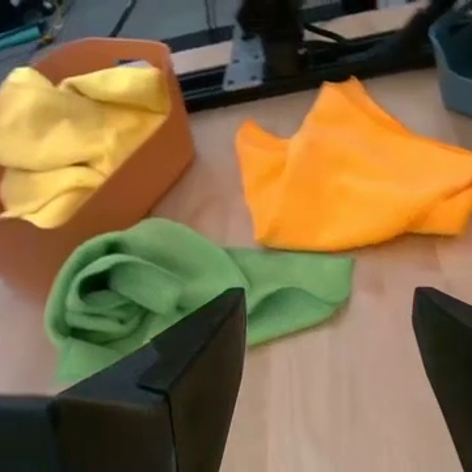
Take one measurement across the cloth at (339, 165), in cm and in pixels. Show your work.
Physical span ≈ 20.6 cm
Opposite edges: (243, 178), (460, 149)
Span in pixels = √((460 − 243)² + (178 − 149)²) = 219 px
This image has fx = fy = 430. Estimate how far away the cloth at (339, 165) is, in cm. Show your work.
Distance = focal length × physical span / span in pixels = 430 × 20.6 / 219 = 40.4 cm
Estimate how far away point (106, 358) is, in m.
0.33
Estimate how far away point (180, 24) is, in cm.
299.7
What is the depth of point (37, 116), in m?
0.42
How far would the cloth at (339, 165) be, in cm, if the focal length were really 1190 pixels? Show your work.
Distance = focal length × physical span / span in pixels = 1190 × 20.6 / 219 = 111.9 cm
